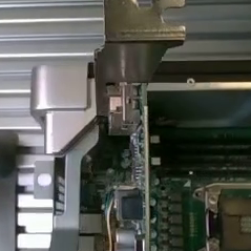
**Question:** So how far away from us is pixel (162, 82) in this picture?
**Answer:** 25.9 cm

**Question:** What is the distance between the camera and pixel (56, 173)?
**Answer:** 25.9 cm

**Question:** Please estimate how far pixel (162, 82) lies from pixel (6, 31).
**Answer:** 25.3 cm

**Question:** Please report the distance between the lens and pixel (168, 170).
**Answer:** 39.4 cm

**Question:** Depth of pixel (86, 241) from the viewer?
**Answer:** 35.2 cm

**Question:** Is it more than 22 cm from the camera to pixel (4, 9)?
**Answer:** yes

